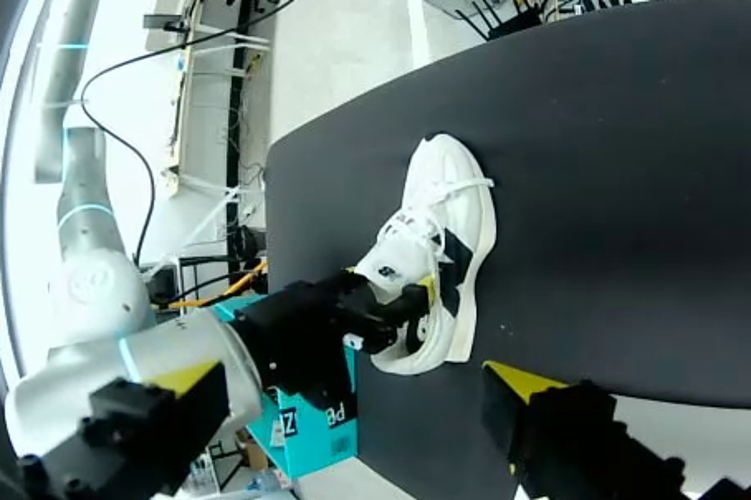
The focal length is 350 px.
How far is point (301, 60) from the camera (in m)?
2.292
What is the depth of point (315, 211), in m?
0.707
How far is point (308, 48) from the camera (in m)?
2.207
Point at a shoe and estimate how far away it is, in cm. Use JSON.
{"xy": [437, 237], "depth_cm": 37.3}
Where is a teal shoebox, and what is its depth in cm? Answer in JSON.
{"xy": [305, 439], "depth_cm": 55.2}
